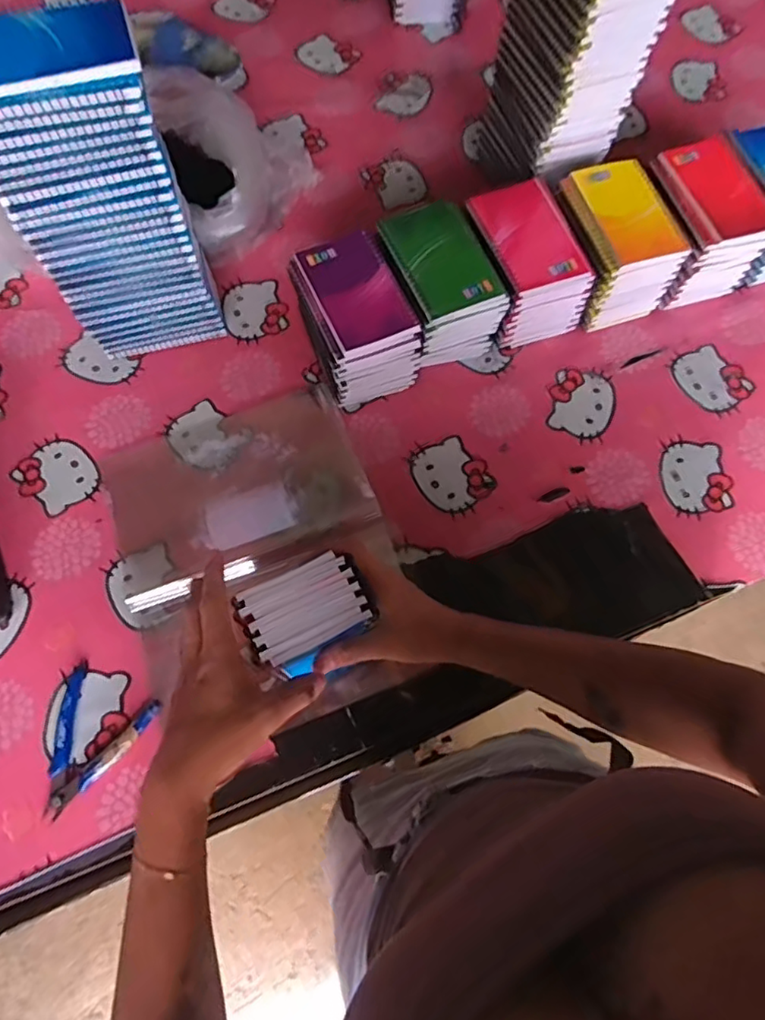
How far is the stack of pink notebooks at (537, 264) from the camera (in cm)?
66.0
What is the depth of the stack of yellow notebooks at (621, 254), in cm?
66.4
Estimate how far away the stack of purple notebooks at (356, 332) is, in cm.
62.7
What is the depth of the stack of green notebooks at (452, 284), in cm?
64.0
